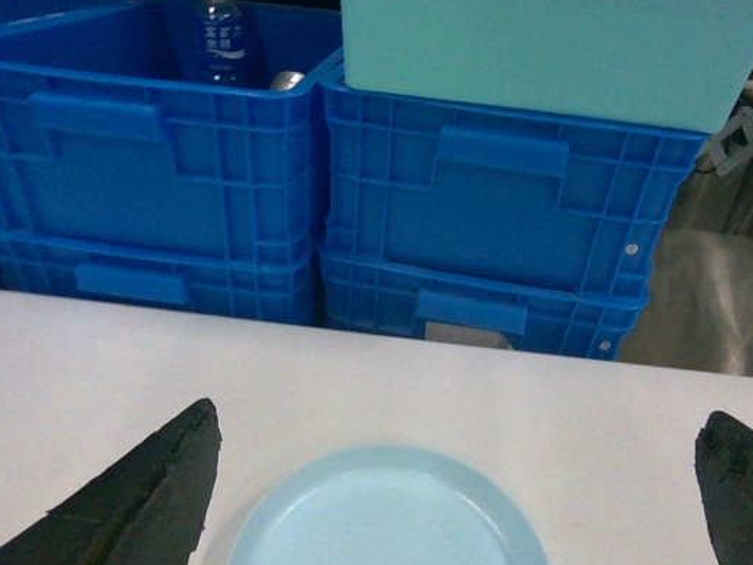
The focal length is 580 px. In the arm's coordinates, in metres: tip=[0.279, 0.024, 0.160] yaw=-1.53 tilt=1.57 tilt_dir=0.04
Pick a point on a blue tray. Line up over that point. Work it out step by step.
Blue tray: at (390, 545)
Spot straight below the gripper: below the image
Error right in the image ≈ -0.001 m
Error up in the image ≈ 0.152 m
Image right, in the arm's axes = (cos(yaw), sin(yaw)) = (cos(-1.53), sin(-1.53)) = (0.041, -0.999)
Image up, in the arm's axes = (-sin(yaw), cos(yaw)) = (0.999, 0.041)
Move = error right * image right + error up * image up = -0.001 * (0.041, -0.999) + 0.152 * (0.999, 0.041) = (0.152, 0.007) m
New position = tip + move = (0.279, 0.024) + (0.152, 0.007) = (0.431, 0.031) m
Length of the move = sqrt(0.152^2 + 0.007^2) = 0.152 m
Already lined up (within 0.02 m)? 0.152 >= 0.02, so no
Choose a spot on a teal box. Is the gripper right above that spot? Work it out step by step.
Teal box: at (541, 28)
Spot straight below the gripper: below the image
Error right in the image ≈ 0.080 m
Error up in the image ≈ 0.380 m
Image right, in the arm's axes = (cos(yaw), sin(yaw)) = (cos(-1.53), sin(-1.53)) = (0.041, -0.999)
Image up, in the arm's axes = (-sin(yaw), cos(yaw)) = (0.999, 0.041)
Move = error right * image right + error up * image up = 0.080 * (0.041, -0.999) + 0.380 * (0.999, 0.041) = (0.383, -0.064) m
New position = tip + move = (0.279, 0.024) + (0.383, -0.064) = (0.662, -0.040) m
Length of the move = sqrt(0.383^2 + (-0.064)^2) = 0.388 m
Lined up (within 0.02 m)? 0.388 >= 0.02, so no
